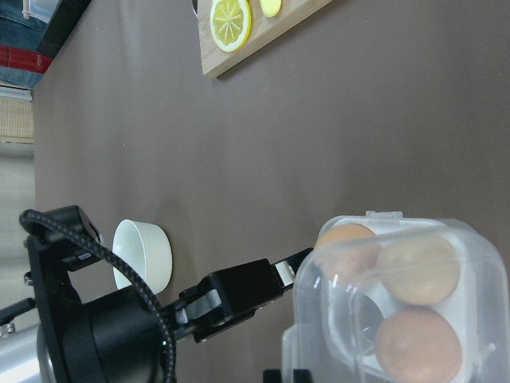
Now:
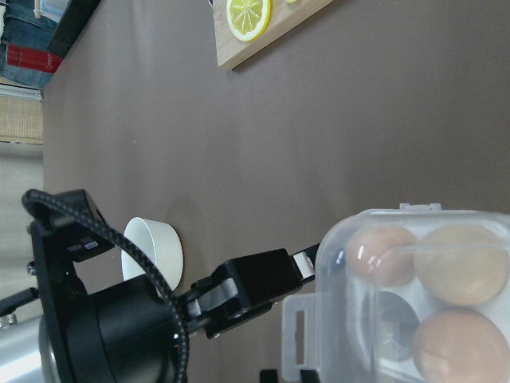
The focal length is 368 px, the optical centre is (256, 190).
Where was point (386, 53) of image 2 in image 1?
[357, 68]
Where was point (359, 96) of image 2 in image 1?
[334, 108]
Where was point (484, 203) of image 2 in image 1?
[444, 210]
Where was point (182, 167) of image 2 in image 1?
[171, 170]
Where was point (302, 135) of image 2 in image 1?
[282, 143]
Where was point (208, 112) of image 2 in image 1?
[194, 117]
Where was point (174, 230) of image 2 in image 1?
[163, 231]
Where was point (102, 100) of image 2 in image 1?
[92, 102]
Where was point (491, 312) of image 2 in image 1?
[444, 310]
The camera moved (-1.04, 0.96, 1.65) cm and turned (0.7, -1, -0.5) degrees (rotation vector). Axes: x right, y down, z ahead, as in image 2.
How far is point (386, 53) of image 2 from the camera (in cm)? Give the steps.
In image 1: (357, 68)
Lens distortion: small
Corrected for the turn = (357, 68) rotated by (-0.7, 1, 0.5) degrees = (365, 73)
Shift in x = 365 - 386 = -21 px
Pixels from centre = 365 - 256 = 109 px
Depth = (focal length * move right - pixels from centre * move ahead) / shift = (368 * (-1.04) - 109 * 1.65) / (-21) = (-382.72 - 179.85) / (-21) = -562.57 / (-21) = 26.8 cm
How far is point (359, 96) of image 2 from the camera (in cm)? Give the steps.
In image 1: (334, 108)
Lens distortion: small
Corrected for the turn = (334, 108) rotated by (-0.7, 1, 0.5) degrees = (341, 113)
Shift in x = 341 - 359 = -18 px
Pixels from centre = 341 - 256 = 85 px
Depth = (focal length * move right - pixels from centre * move ahead) / shift = (368 * (-1.04) - 85 * 1.65) / (-18) = (-382.72 - 140.25) / (-18) = -522.97 / (-18) = 29.1 cm
